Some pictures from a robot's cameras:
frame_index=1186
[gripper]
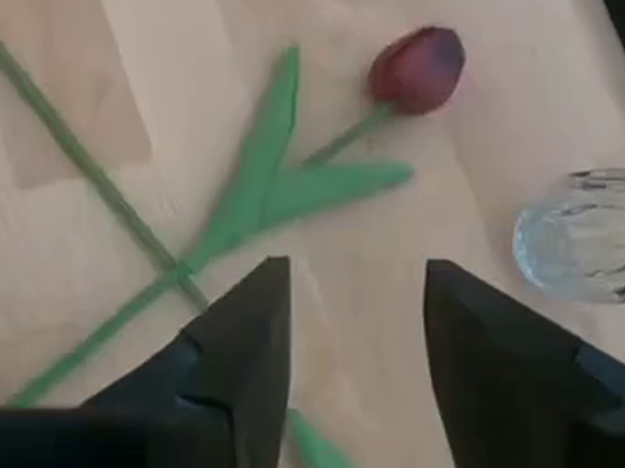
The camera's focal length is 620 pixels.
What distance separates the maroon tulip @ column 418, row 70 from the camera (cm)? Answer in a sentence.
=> The image puts the maroon tulip @ column 418, row 70 at a depth of 26.1 cm.
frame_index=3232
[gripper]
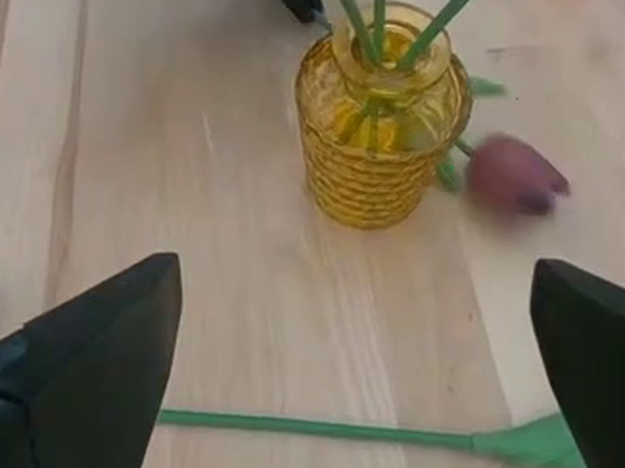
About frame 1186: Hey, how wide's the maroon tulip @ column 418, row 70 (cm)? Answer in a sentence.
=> To grasp the maroon tulip @ column 418, row 70, the gripper must open about 4.6 cm.
